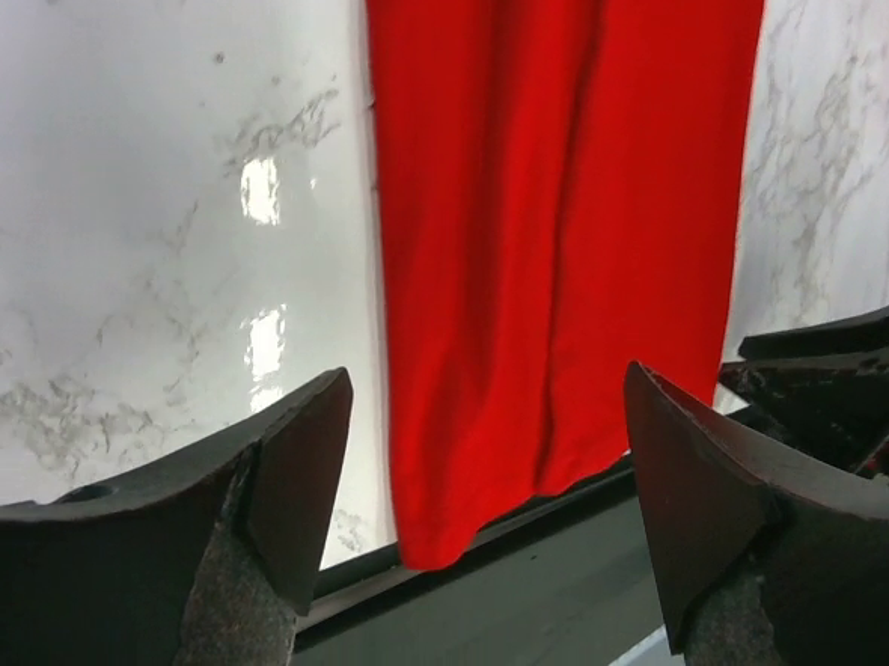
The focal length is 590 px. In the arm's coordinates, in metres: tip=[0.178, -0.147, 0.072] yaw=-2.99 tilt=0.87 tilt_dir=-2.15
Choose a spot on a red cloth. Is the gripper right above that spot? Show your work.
Red cloth: at (564, 82)
Going straight down, the gripper lands at: (367, 322)
Error right in the image ≈ 0.079 m
Error up in the image ≈ 0.080 m
Image right, in the arm's axes = (cos(yaw), sin(yaw)) = (cos(-2.99), sin(-2.99)) = (-0.989, -0.151)
Image up, in the arm's axes = (-sin(yaw), cos(yaw)) = (0.151, -0.989)
Move = error right × image right + error up × image up = 0.079 × (-0.989, -0.151) + 0.080 × (0.151, -0.989) = (-0.066, -0.091) m
New position = tip + move = (0.178, -0.147) + (-0.066, -0.091) = (0.112, -0.238) m
Distance to move = √((-0.066)² + (-0.091)²) = 0.112 m
Lined up (within 0.02 m)? 0.112 ≥ 0.02, so no
